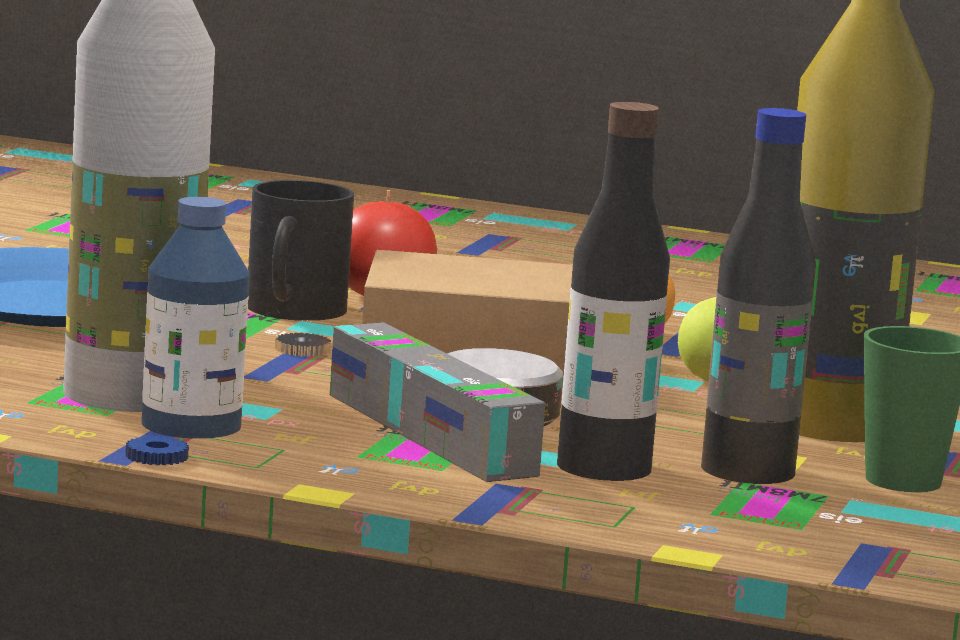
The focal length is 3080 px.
Check which of point <63, 173> and the gear at pixel <302, 344> is farther from the camera. point <63, 173>
Check which of point <700, 499> and point <542, 163> is farther from the camera. point <542, 163>
Check which of point <683, 38> and point <802, 367> is farther from the camera. point <683, 38>
